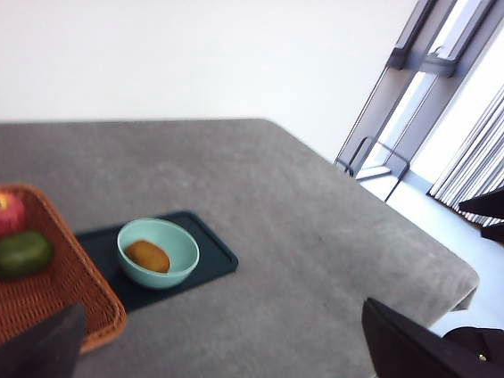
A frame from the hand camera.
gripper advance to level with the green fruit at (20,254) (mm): 341
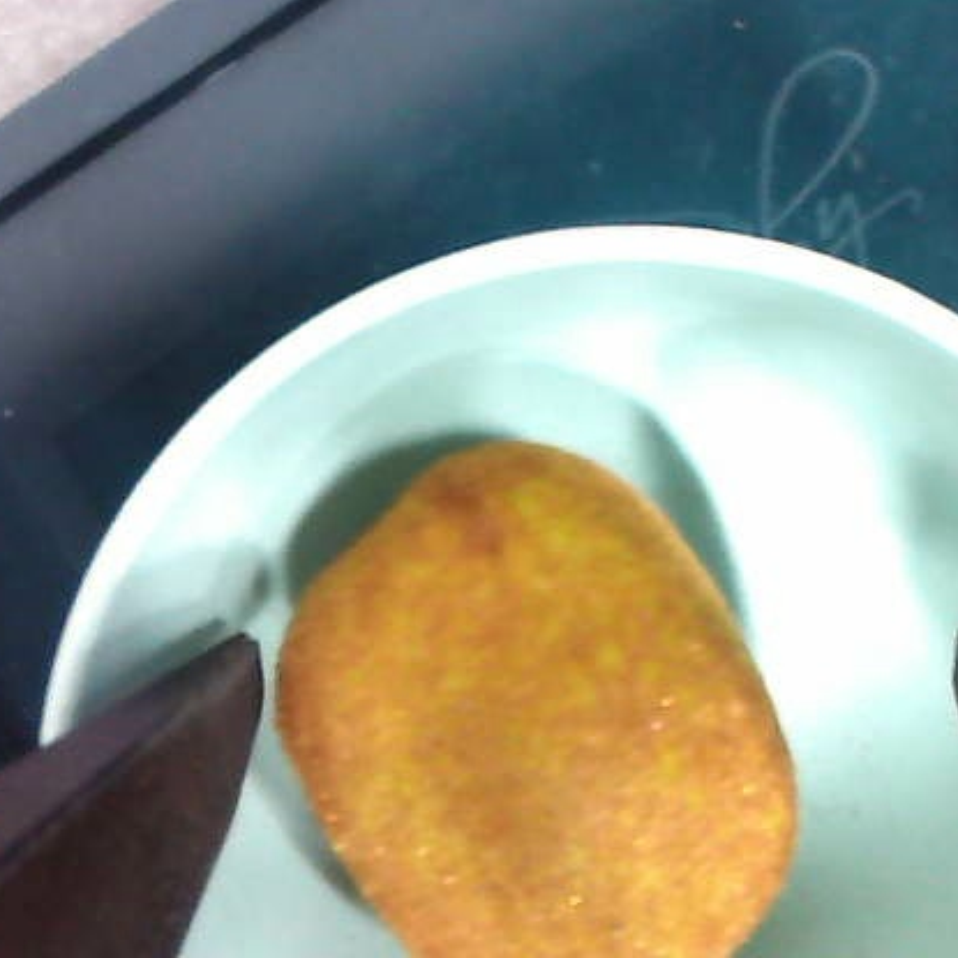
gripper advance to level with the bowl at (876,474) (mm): 27
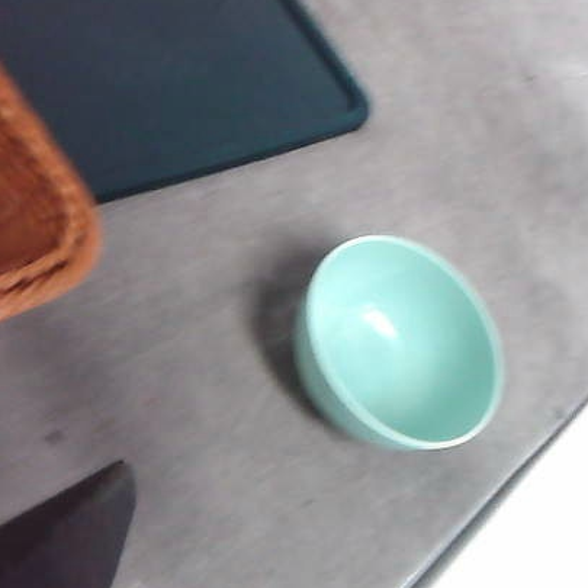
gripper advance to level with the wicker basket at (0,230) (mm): 171
